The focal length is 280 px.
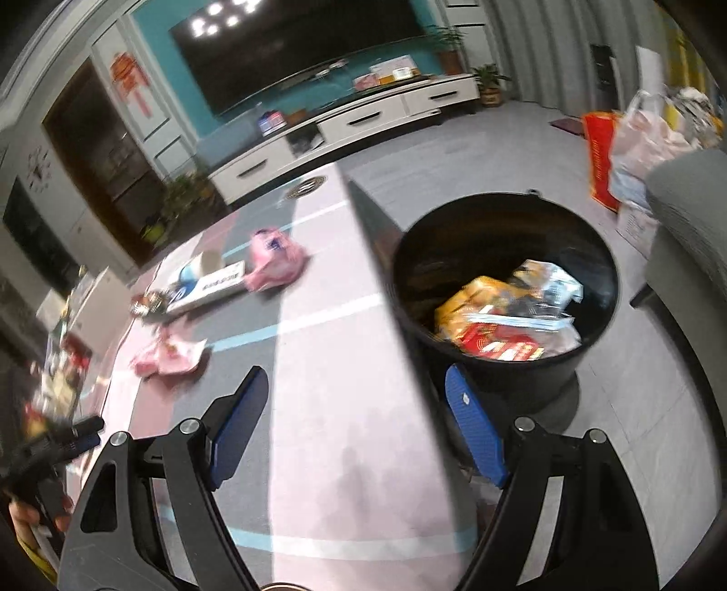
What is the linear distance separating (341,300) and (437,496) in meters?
0.199

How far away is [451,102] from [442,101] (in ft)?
0.265

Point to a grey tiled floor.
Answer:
(636, 409)

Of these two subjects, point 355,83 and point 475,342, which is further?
point 355,83

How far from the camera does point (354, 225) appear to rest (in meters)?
0.363

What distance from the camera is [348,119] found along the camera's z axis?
1610mm

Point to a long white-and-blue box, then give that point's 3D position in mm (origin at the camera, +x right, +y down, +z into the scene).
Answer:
[205, 284], at (-216, -16, 349)

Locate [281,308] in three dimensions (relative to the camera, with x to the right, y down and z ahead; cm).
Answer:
(-8.9, 1.4, 30.7)

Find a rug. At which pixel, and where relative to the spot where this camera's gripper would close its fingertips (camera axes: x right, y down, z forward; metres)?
(346,437), offset (-0.011, 0.066, 0.058)

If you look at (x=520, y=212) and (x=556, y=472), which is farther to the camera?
(x=520, y=212)

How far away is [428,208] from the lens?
1.076 metres

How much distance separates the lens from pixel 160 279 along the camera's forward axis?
543mm

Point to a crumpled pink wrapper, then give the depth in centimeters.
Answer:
(166, 353), 26.3 centimeters

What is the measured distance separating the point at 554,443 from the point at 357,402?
15.7cm

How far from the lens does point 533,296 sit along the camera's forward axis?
28.2 cm

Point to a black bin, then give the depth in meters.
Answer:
[500,368], 0.168 meters

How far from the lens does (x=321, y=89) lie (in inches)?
64.73

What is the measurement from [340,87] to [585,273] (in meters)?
2.118

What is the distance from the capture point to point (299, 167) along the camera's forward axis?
5.991 ft

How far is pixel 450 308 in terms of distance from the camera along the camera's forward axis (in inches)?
13.13

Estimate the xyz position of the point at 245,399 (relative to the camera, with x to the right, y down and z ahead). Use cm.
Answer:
(-4.1, 3.7, 9.0)

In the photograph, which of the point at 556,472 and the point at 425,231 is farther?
the point at 425,231
